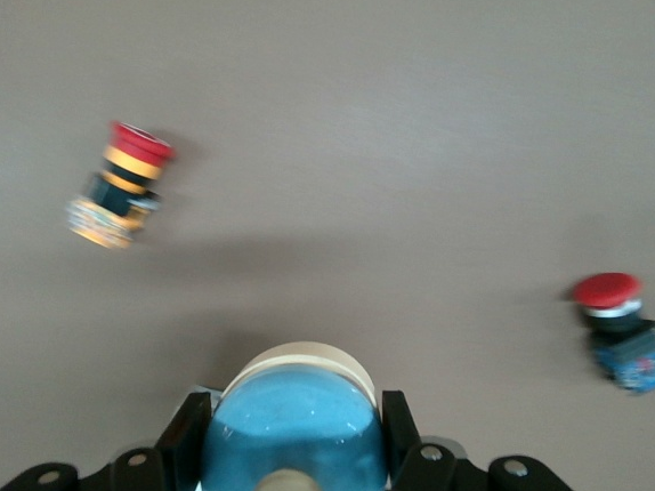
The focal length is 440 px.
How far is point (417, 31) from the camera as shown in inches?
11.59

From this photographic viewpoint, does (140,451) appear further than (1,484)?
No

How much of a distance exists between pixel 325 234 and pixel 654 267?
0.776ft

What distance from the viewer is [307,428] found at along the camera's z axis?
0.421ft

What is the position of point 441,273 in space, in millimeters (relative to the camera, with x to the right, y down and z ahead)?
(81, 20, 315)

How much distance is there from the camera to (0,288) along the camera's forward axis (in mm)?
314

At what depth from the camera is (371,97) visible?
0.983 ft

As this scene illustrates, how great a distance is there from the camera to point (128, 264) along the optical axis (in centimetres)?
31.2

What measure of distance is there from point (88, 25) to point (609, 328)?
1.329 ft

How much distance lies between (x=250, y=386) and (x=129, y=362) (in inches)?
8.82

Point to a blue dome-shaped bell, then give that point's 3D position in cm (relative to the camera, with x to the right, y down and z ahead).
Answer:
(294, 451), at (-0.9, 5.9, 12.6)

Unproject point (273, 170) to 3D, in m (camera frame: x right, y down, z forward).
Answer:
(-0.037, -0.052, 0.305)

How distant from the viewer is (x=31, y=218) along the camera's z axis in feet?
1.009

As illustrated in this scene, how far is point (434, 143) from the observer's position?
0.996ft

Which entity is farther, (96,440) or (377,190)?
(96,440)

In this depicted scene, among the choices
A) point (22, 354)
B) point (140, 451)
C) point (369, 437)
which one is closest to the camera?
point (140, 451)

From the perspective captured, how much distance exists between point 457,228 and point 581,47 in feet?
0.478

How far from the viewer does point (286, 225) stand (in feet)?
1.018
